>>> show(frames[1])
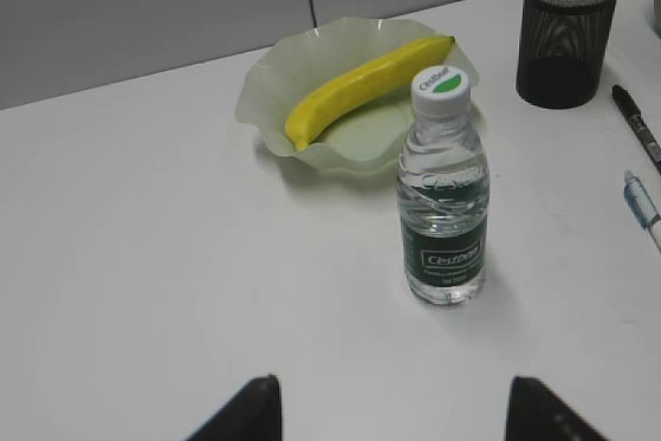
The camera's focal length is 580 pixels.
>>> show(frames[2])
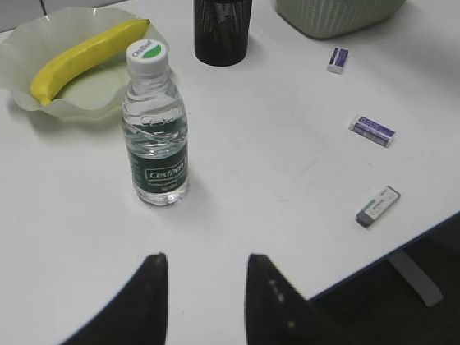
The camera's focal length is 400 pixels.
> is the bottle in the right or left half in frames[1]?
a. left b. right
b
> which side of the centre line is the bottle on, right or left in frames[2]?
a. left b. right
a
